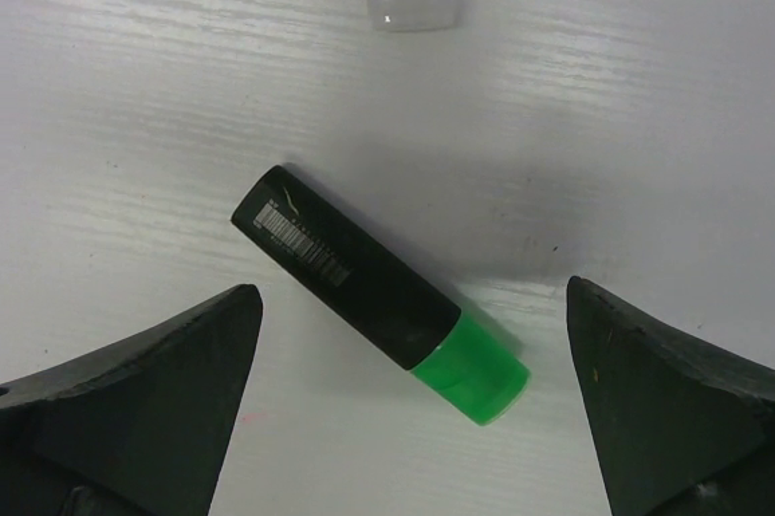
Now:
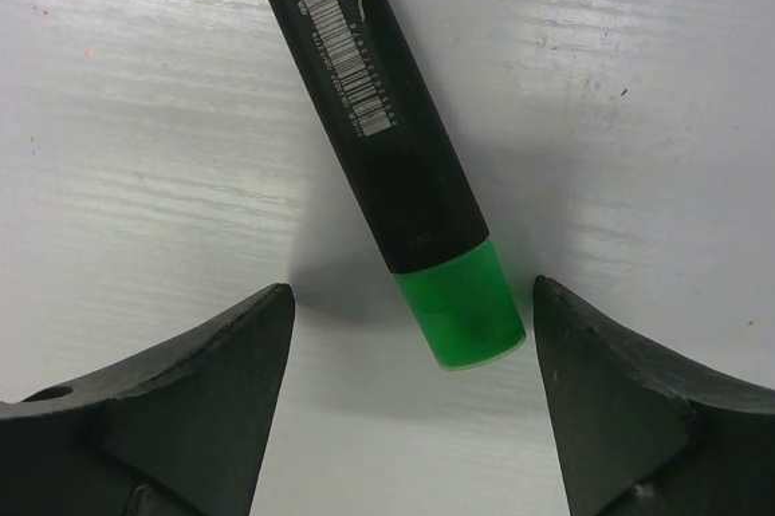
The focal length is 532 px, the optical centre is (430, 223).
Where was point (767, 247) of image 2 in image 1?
hidden
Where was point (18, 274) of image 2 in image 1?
[53, 348]
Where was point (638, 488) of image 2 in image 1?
on the gripper
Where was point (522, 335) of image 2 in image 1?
moved
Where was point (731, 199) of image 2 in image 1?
hidden
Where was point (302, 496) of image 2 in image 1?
out of view
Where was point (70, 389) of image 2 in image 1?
on the gripper
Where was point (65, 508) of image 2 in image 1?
on the gripper
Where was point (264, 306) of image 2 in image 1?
on the gripper
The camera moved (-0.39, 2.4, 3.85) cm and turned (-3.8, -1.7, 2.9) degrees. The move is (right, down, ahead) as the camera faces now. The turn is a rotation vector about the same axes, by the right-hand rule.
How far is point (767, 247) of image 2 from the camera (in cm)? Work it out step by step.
In image 1: hidden, so can't triangulate
Depth by eye ~ 14.1 cm
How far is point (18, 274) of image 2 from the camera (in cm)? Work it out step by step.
In image 1: (53, 348)
Lens distortion: small
Corrected for the turn = (53, 348) rotated by (3.8, 1.7, -2.9) degrees = (87, 327)
Parallax in x = 87 - 18 = 69 px
Pixels from centre = 87 - 430 = -343 px
Depth = (focal length * move right - pixels from centre * move ahead) / parallax = (532 * (-0.39) - (-343) * 3.85) / 69 = (-207.48 - (-1320.55)) / 69 = 1113.07 / 69 = 16.1 cm
